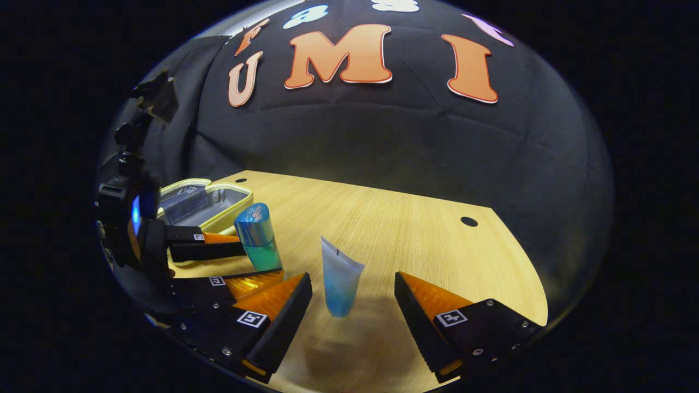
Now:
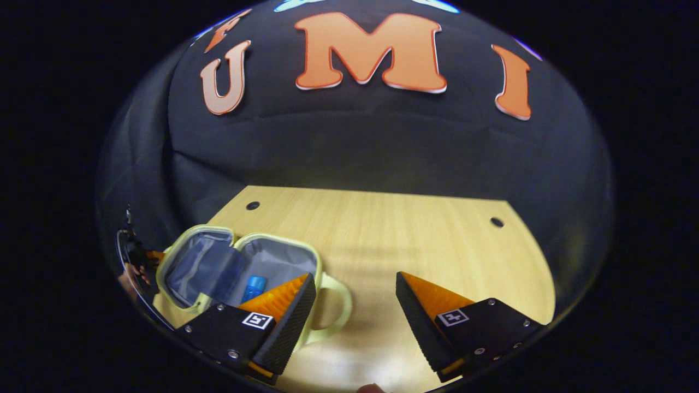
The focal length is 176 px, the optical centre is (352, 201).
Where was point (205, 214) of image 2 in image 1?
hidden
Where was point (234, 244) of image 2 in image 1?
[206, 189]
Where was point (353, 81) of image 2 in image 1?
[320, 81]
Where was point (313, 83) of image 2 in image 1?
[295, 84]
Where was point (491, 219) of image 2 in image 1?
[463, 218]
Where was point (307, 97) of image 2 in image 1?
[291, 94]
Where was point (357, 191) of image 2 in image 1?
[326, 178]
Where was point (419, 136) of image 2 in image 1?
[373, 122]
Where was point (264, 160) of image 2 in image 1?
[259, 145]
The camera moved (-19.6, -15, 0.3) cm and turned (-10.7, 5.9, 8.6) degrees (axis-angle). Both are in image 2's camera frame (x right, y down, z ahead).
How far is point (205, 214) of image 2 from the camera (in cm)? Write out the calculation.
Same point in image 1: hidden, so can't triangulate
Estimated depth ~ 54.8 cm
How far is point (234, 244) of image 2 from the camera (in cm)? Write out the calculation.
Same point in image 1: (206, 189)
Lens distortion: too large to triangulate
Estimated depth ~ 32.2 cm
